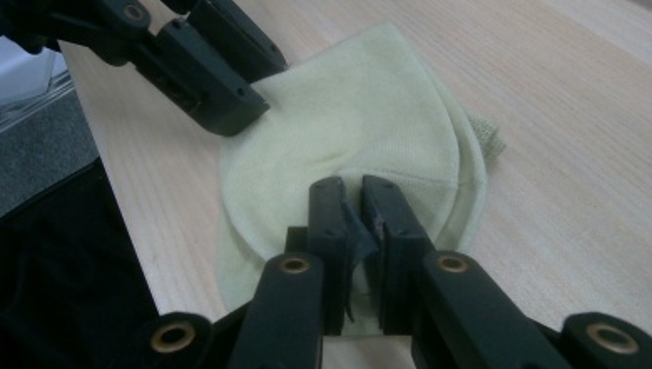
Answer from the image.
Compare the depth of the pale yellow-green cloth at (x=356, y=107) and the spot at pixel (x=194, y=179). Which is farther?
the spot at pixel (x=194, y=179)
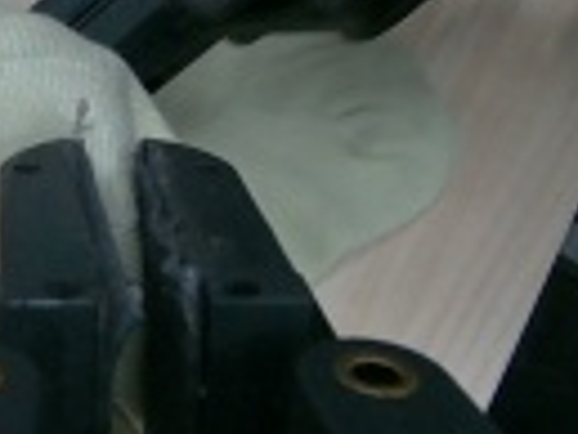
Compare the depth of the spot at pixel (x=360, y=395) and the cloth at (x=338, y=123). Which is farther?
the cloth at (x=338, y=123)
